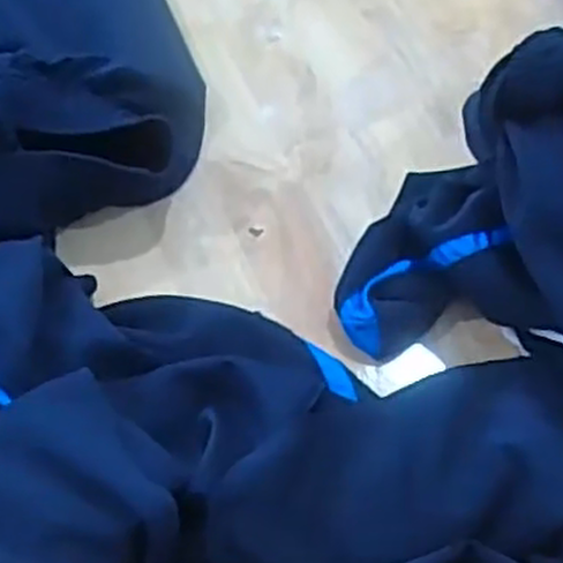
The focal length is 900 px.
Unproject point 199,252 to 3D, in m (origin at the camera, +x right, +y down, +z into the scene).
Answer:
(-0.052, -0.017, 0.559)

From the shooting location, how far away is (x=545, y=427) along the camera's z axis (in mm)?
449

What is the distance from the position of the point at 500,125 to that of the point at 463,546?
0.735 ft

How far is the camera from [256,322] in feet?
1.656

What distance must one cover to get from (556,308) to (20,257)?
28.4 centimetres

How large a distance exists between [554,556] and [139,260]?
11.60 inches

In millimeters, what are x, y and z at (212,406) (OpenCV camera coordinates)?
(-35, 65, 455)

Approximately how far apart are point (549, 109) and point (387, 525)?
0.229 meters

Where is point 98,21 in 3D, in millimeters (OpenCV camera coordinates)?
(-129, -180, 646)

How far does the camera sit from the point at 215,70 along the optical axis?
637 mm

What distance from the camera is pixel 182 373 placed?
0.464 meters

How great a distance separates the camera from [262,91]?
63.0 cm

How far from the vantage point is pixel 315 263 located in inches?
21.82

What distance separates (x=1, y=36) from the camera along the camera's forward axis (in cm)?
60.6

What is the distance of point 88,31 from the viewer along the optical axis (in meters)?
0.637

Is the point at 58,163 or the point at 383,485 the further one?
the point at 58,163

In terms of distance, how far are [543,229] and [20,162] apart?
0.919ft

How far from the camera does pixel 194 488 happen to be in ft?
1.366

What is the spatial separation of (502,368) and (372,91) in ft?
0.794
